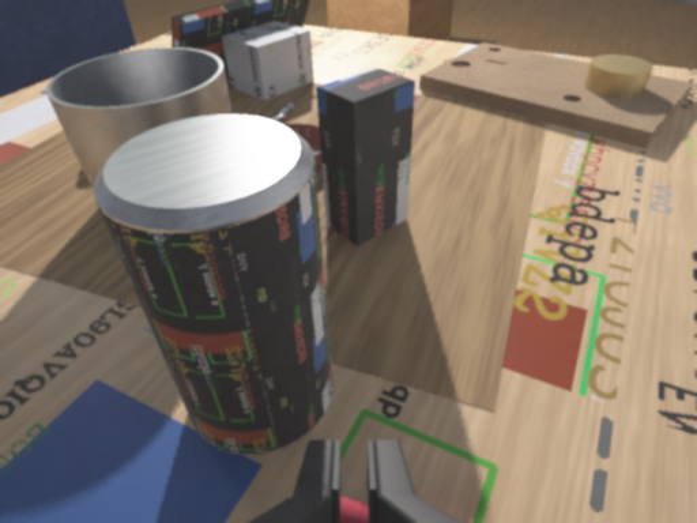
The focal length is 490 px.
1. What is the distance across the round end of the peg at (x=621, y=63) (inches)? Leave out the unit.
2.0
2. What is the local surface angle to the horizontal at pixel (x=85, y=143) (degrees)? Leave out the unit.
88
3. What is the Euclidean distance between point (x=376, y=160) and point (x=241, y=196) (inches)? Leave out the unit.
6.3
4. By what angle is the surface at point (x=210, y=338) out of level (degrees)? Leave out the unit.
90
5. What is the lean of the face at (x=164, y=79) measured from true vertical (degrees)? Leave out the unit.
2
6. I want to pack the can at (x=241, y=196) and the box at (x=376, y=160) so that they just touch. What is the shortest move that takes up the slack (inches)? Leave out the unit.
3.2
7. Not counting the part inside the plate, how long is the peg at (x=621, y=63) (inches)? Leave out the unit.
0.8
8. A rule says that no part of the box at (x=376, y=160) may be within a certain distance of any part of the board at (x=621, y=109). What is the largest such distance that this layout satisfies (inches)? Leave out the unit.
7.5
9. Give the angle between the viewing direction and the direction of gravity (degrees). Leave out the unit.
50
